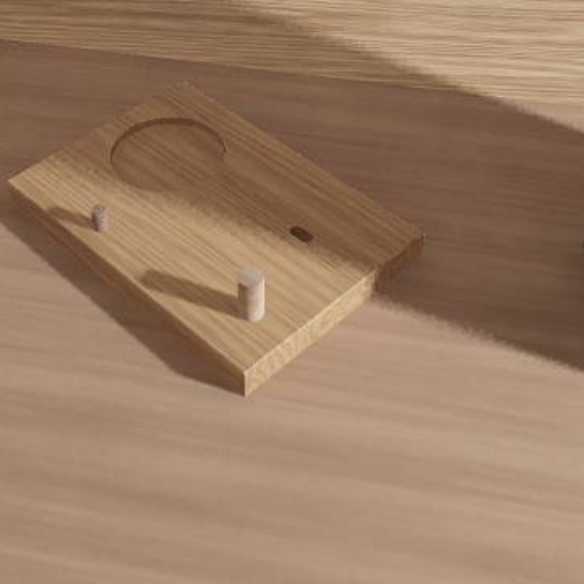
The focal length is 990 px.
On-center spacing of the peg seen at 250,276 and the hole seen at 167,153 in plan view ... 78 millimetres
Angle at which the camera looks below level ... 48 deg
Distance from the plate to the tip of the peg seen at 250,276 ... 15 millimetres
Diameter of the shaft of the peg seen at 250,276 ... 8 millimetres
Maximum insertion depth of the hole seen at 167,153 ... 3 millimetres
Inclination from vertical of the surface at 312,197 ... 90 deg
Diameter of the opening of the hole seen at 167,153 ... 40 millimetres
